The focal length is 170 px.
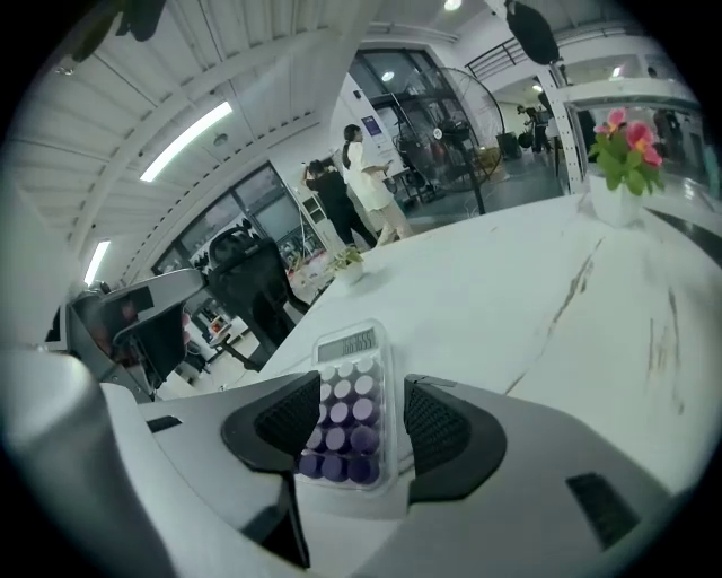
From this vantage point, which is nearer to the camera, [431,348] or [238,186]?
[431,348]

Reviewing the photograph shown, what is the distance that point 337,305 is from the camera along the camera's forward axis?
12.78 inches

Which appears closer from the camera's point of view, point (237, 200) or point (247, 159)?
point (247, 159)

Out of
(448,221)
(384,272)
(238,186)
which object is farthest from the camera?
(238,186)

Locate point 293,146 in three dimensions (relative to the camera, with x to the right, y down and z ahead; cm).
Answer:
(-124.9, -265.4, 242.9)

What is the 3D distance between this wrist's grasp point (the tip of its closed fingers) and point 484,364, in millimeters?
100

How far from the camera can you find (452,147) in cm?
77.3

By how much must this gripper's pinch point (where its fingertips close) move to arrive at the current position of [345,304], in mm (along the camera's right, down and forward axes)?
(-24, -30, 205)

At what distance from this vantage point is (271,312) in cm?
90.2

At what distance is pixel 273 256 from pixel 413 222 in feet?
7.402

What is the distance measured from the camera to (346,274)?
13.69 inches

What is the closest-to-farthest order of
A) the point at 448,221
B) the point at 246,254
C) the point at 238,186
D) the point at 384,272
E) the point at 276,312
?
the point at 384,272 < the point at 246,254 < the point at 276,312 < the point at 448,221 < the point at 238,186

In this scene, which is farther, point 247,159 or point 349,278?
point 247,159

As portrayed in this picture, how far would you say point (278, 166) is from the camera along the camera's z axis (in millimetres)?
2507

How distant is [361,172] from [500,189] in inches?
76.03

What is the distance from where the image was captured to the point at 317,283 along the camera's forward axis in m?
3.060

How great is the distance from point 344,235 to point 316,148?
6.433 feet

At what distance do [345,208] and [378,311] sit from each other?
2194 millimetres

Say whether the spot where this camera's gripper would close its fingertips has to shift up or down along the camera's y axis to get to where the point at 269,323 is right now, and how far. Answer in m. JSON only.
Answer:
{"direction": "down", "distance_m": 0.124}

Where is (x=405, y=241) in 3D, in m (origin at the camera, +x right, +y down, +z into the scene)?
(0.108, -0.127, 0.410)

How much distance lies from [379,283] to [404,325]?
125 mm

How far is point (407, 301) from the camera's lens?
0.724ft

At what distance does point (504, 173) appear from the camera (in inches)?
87.01

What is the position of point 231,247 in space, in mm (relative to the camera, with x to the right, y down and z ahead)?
(-628, -211, 691)

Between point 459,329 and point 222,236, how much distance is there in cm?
97.6

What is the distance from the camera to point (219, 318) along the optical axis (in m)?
3.015

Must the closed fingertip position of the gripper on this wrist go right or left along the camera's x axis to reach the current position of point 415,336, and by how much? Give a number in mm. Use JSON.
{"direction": "right", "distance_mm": 62}
